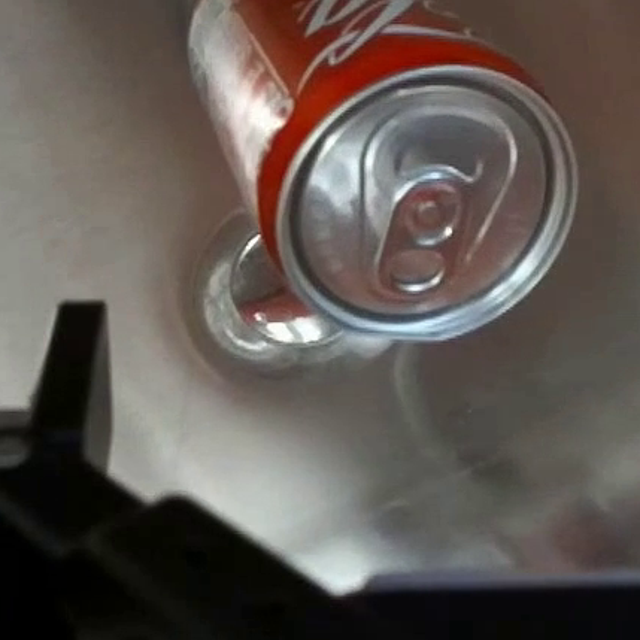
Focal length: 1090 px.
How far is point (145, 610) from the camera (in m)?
0.087
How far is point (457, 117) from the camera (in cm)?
18.4
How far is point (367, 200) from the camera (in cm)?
18.9
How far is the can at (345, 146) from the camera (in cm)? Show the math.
True span: about 5.0 cm
Endpoints: (250, 207), (499, 49)
Span in the image = sqrt((499 - 250)^2 + (207 - 49)^2) = 295 px
Depth = focal length * true span / span in the image = 1090 * 5.0 / 295 = 18.5 cm
